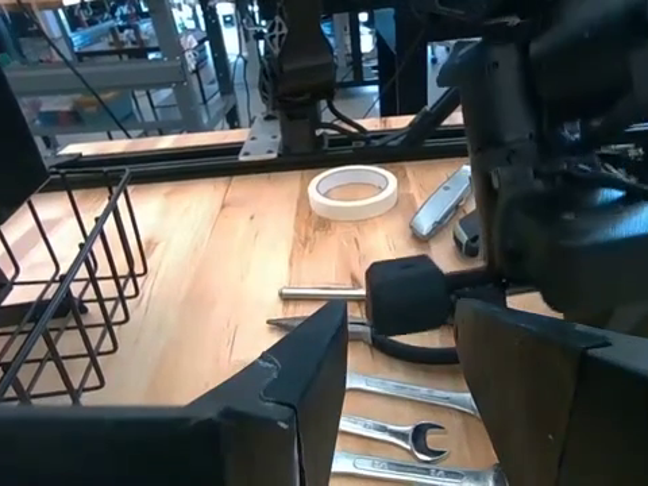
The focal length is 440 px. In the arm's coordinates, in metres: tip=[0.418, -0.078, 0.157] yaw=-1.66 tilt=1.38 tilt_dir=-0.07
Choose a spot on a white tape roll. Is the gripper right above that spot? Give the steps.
White tape roll: at (353, 192)
Going straight down, the gripper lands: below the picture
Error right in the picture ≈ -0.037 m
Error up in the picture ≈ 0.373 m
Picture right, in the arm's axes = (cos(yaw), sin(yaw)) = (cos(-1.66), sin(-1.66)) = (-0.089, -0.996)
Picture up, in the arm's axes = (-sin(yaw), cos(yaw)) = (0.996, -0.089)
Move = error right * picture right + error up * picture up = -0.037 * (-0.089, -0.996) + 0.373 * (0.996, -0.089) = (0.375, 0.004) m
Target = tip + move = (0.418, -0.078) + (0.375, 0.004) = (0.793, -0.074) m
Distance to move = sqrt(0.375^2 + 0.004^2) = 0.375 m
Lined up (within 0.02 m)? 0.375 >= 0.02, so no
